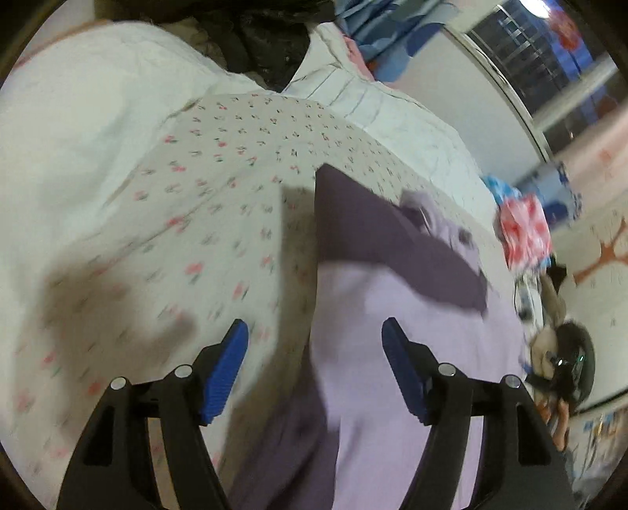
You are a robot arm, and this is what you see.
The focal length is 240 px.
From the camera's point of view, which is nearer: the point at (355, 99) or the point at (357, 199)? Answer: point at (357, 199)
Please tell me the depth of the point at (249, 145) as seen from the camera. I need it in mm. Just the number. Answer: 273
For this image, determine the depth of the point at (347, 244). I need it in mm. Just the number. Answer: 207
Please tell me whether the point at (224, 103) or the point at (478, 231) is farther from the camera. Answer: point at (478, 231)
In this picture, how far from the camera is the point at (411, 124)? I need it in mm. Just the number. Answer: 610
So how far is the point at (478, 231) from the point at (347, 244)? I need it in mm. Just the number. Answer: 597
How far is the point at (357, 199) away from the point at (411, 124)? I need it in mm. Just the number. Answer: 585
